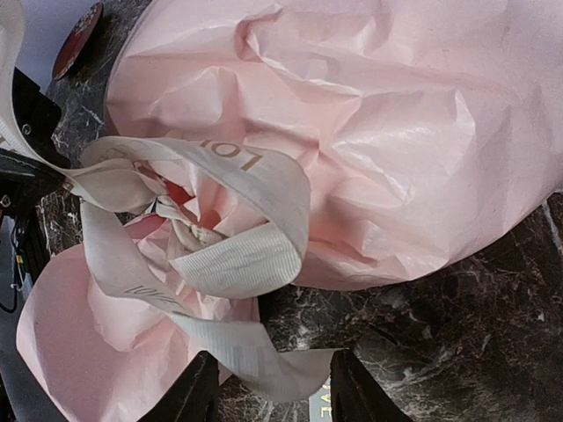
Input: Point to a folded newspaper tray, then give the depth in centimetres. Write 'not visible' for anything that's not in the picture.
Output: not visible
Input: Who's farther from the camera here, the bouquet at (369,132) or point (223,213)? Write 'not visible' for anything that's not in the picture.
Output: Point (223,213) is further.
